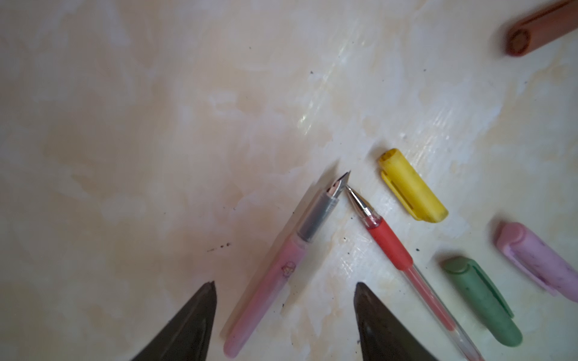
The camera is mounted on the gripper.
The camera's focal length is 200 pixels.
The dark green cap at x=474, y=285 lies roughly 10.4 centimeters from the fingertips.
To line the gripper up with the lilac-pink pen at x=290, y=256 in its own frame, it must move 0.4 centimeters up.
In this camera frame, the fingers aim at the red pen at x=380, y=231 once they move up.
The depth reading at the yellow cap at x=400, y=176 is 10.1 centimeters.
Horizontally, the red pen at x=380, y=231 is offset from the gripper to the right.
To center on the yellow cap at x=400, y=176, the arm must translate right.
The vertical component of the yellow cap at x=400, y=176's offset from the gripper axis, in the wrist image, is 4.2 centimeters up.
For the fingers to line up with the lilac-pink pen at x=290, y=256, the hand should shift 0.4 centimeters to the right.
